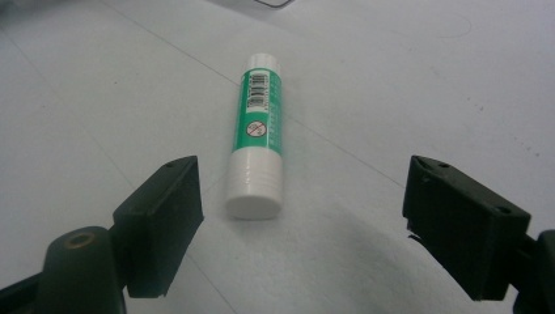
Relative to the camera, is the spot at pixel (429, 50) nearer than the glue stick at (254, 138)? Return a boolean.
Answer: false
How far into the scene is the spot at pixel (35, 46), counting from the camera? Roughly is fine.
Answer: 26 cm
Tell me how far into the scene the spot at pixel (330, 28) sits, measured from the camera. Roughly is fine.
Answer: 22 cm
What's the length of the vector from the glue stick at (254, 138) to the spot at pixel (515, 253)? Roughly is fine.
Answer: 10 cm
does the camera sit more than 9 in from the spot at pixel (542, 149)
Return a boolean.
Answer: false
